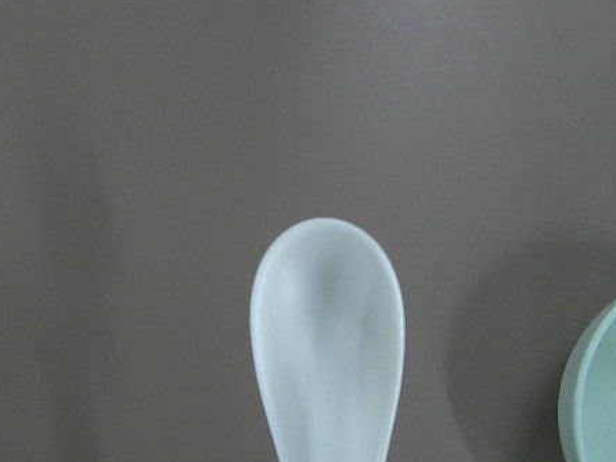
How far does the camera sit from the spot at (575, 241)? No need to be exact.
Around 0.32 m.
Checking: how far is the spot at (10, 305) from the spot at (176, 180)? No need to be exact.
Around 0.10 m.
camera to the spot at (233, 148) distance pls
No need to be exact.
Around 0.32 m.
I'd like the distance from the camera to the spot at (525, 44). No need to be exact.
Around 0.34 m.
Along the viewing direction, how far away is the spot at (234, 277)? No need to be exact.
Around 0.31 m.
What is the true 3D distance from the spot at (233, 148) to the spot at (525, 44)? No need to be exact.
Around 0.16 m.
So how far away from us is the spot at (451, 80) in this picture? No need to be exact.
Around 0.34 m.
